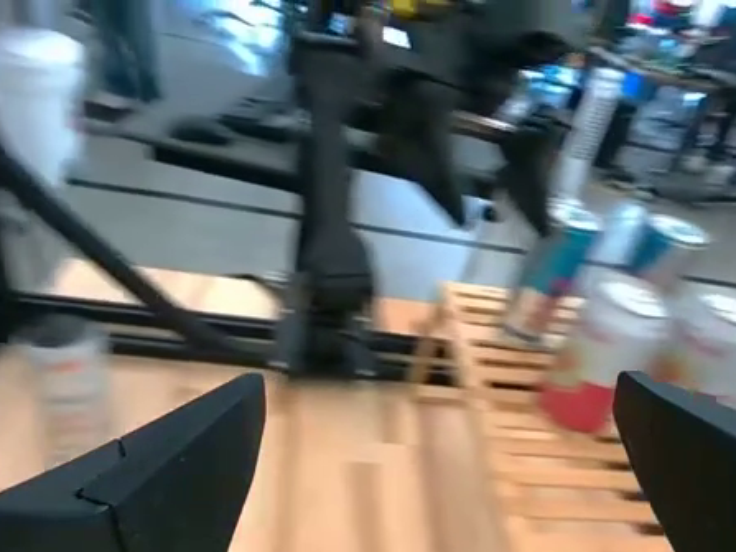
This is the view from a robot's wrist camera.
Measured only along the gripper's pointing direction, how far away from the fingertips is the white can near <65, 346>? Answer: 10.9 inches.
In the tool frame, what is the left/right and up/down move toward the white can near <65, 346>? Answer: Left 10.6 inches, down 4.9 inches.
